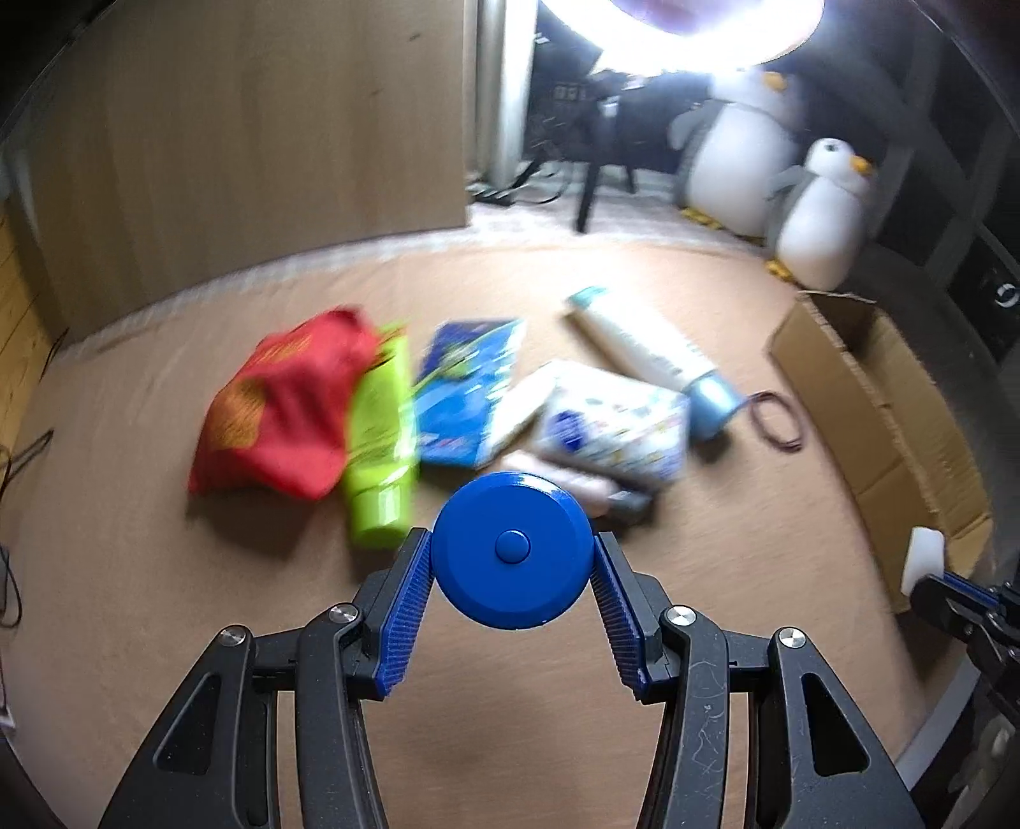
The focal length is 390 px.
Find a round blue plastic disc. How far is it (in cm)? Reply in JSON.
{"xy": [511, 542], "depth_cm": 10.4}
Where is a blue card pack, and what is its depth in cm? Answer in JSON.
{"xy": [462, 384], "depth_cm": 22.0}
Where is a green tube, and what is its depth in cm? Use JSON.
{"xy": [380, 473], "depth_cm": 17.6}
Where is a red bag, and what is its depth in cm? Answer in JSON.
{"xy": [274, 424], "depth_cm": 16.4}
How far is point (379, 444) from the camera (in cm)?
19.2
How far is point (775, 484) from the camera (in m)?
0.211
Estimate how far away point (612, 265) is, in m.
0.326
